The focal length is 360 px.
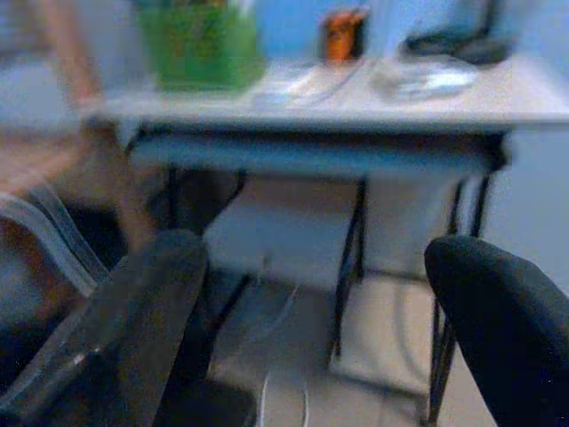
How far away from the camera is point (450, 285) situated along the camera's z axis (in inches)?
3.61

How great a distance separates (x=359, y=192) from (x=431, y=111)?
48.1cm

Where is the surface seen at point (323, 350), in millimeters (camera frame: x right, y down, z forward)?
(92, 345, 902)

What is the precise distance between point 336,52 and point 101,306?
655mm

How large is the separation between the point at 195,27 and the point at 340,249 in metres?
0.473

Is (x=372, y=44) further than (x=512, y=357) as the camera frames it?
Yes

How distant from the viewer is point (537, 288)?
2.68 inches

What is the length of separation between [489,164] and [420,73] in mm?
133

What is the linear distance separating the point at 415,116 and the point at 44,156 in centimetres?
52.3

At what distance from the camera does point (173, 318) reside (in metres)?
0.079

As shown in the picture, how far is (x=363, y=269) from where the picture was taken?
1013mm

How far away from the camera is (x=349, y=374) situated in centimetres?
87.4

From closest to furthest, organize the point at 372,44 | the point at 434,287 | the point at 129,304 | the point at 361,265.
the point at 129,304
the point at 434,287
the point at 372,44
the point at 361,265

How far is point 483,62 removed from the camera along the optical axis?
0.498 m

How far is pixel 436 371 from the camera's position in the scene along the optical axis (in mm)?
743

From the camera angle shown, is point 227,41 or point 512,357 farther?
point 227,41

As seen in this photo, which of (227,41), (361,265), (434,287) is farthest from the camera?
(361,265)

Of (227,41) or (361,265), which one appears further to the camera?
(361,265)

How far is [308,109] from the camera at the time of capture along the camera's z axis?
41.9cm

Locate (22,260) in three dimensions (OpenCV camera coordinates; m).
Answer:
(-0.642, 0.113, 0.861)

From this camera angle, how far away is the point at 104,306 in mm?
63

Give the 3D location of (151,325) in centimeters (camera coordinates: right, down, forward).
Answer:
(-2.6, 2.1, 6.8)
